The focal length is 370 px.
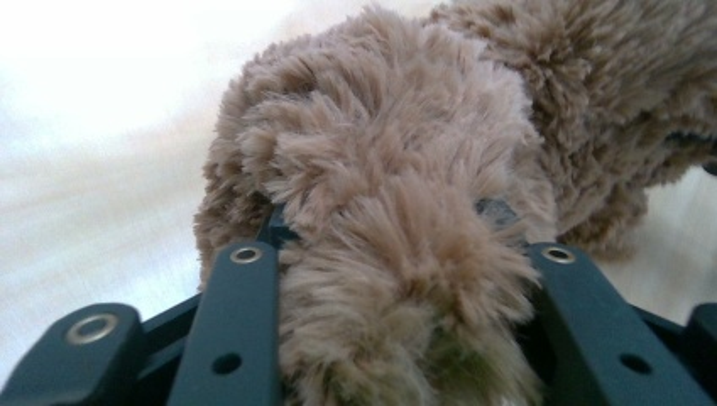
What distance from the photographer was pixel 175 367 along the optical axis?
2.52 inches

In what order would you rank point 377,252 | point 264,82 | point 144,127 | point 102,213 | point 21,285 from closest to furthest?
point 377,252 → point 264,82 → point 21,285 → point 102,213 → point 144,127

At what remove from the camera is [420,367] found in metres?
0.067

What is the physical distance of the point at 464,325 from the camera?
0.219ft

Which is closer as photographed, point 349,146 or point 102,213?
point 349,146

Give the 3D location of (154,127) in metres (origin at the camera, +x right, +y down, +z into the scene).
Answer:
(-0.115, -0.042, 0.205)

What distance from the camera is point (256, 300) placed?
6.2 cm

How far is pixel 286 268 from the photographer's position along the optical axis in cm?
7.8

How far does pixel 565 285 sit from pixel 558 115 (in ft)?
0.355

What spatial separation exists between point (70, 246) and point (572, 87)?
22.1cm

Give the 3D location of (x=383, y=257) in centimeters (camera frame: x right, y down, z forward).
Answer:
(0.5, 1.1, 7.6)

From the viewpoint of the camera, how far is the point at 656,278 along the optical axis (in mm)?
270

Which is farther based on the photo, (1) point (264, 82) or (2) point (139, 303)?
(2) point (139, 303)

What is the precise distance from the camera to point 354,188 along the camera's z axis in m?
0.083

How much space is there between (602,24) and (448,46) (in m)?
0.084

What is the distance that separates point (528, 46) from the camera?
0.493 ft

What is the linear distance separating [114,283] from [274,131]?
115 mm

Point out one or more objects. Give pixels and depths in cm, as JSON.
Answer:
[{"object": "plush", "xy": [398, 254], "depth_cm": 7.4}]
